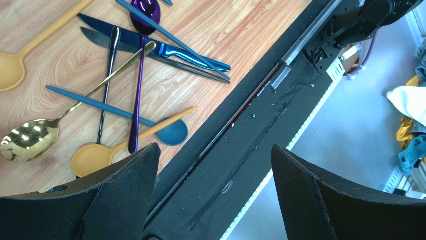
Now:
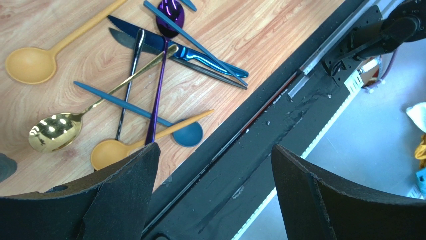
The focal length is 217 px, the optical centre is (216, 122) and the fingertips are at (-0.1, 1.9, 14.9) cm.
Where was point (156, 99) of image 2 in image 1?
[136, 100]
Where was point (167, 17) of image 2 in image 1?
[142, 13]
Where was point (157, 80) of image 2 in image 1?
[136, 80]
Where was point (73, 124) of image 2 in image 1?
[49, 131]
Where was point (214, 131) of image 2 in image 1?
[199, 127]
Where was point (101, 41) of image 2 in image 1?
[73, 41]
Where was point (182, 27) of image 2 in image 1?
[158, 22]
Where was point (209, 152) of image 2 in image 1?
[196, 149]
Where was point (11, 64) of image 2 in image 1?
out of view
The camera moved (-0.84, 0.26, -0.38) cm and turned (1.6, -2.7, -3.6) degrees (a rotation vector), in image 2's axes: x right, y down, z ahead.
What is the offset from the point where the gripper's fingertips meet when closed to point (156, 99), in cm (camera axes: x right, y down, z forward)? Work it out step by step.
Same point in image 1: (136, 100)
Lens distortion: small
With the camera's turn undone = (136, 100) rotated by (-1.6, 2.7, 3.6) degrees = (149, 102)
Parallax in x = 149 - 156 = -7 px, too small to triangulate
Depth ≈ 29.2 cm
Right of the camera = (x - centre x) × depth / focal length = (156 - 216) × 29.2 / 217 = -8.1 cm
Down from the camera = (y - centre y) × depth / focal length = (99 - 122) × 29.2 / 217 = -3.1 cm
Offset = (right, down, depth) - fingertips = (-8.1, -3.1, 29.2) - (-0.1, 1.9, 14.9) = (-8.0, -5.0, 14.3) cm
Would closing now pinch that exact spot? no
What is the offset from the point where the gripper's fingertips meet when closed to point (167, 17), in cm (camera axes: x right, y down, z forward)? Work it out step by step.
Same point in image 1: (142, 13)
Lens distortion: small
With the camera's turn undone = (142, 13) rotated by (-1.6, 2.7, 3.6) degrees = (161, 18)
Parallax in x = 161 - 167 = -6 px, too small to triangulate
Depth ≈ 29.1 cm
Right of the camera = (x - centre x) × depth / focal length = (167 - 216) × 29.1 / 217 = -6.6 cm
Down from the camera = (y - centre y) × depth / focal length = (17 - 122) × 29.1 / 217 = -14.1 cm
Offset = (right, down, depth) - fingertips = (-6.6, -14.1, 29.1) - (-0.1, 1.9, 14.9) = (-6.5, -16.0, 14.2) cm
Would closing now pinch that exact spot? no
